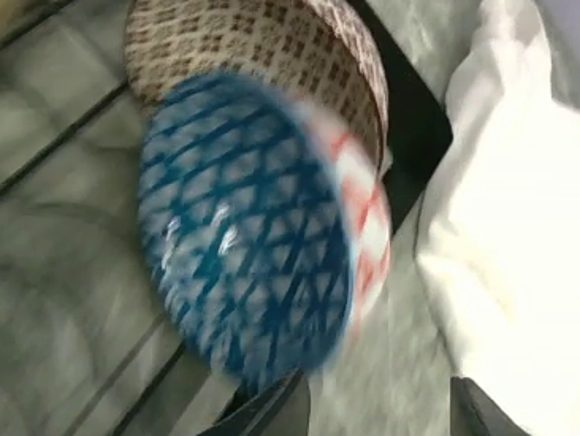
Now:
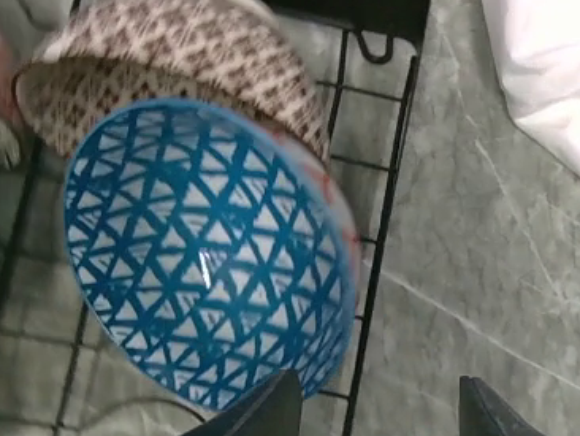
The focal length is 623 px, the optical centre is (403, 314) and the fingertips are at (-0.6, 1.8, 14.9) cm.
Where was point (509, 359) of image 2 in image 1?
[341, 427]
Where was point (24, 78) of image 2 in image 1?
out of view
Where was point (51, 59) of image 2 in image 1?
out of view
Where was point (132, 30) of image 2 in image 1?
[337, 15]
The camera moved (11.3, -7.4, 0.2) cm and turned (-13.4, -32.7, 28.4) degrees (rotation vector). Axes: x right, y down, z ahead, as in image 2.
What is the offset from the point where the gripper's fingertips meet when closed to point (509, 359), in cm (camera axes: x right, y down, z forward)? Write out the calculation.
In image 1: (341, 427)
Lens distortion: small
Without the rotation = (341, 427) rotated by (13.4, 32.7, -28.4) degrees = (738, 208)
Parallax in x = 738 - 509 = 229 px
Pixels from centre = 738 - 403 = 335 px
Depth = (focal length × move right - pixels from centre × move ahead) / parallax = (623 × 11.3 - 335 × 0.2) / 229 = (7039.9 - 67) / 229 = 6972.9 / 229 = 30.4 cm
Right of the camera = (x - centre x) × depth / focal length = (509 - 403) × 30.4 / 623 = 5.2 cm
Down from the camera = (y - centre y) × depth / focal length = (359 - 314) × 30.4 / 623 = 2.2 cm
Offset = (right, down, depth) - fingertips = (5.2, 2.2, 30.4) - (-0.6, 1.8, 14.9) = (5.8, 0.4, 15.5) cm
Is that point where the fingertips would close? no
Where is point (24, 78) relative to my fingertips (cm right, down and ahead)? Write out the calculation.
In image 1: out of view, so can't triangulate
Estimated depth ≈ 20.5 cm
Right of the camera ≈ -12.7 cm
Down from the camera ≈ -7.9 cm
Offset = (right, down, depth) - fingertips = (-12.7, -7.9, 20.5) - (-0.6, 1.8, 14.9) = (-12.1, -9.7, 5.6) cm
Is that point where the fingertips would close? no
